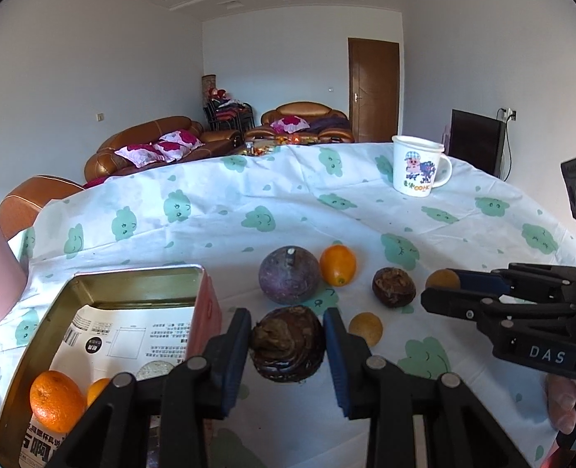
> depth from camera for the tin located at (136,287)
Reply in plain English.
I'd estimate 19.2 centimetres.
> Tell me the distance from the viewpoint to the table located at (480,233). Reply in plain English.
Depth: 29.9 centimetres.
> What's the camera depth reading for the mug located at (416,171)? Reply in plain English.
The camera is 38.8 centimetres from the mug located at (416,171).
> At what distance from the camera does point (160,155) appear? Reply in plain English.
Depth: 224.1 centimetres.
> How far away from the viewer does point (401,237) sit? Reply in plain English.
Estimated at 28.8 centimetres.
